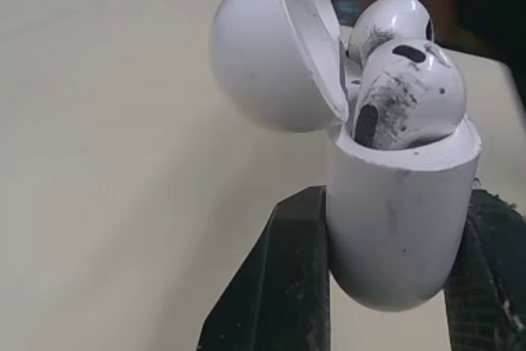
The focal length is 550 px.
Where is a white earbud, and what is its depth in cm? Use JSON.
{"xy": [412, 100], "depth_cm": 6.7}
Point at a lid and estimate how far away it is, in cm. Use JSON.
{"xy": [276, 49], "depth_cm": 6.6}
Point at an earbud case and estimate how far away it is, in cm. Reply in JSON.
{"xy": [399, 201], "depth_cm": 6.8}
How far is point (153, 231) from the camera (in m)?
0.231
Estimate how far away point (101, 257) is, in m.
0.214
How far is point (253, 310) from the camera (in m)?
0.064
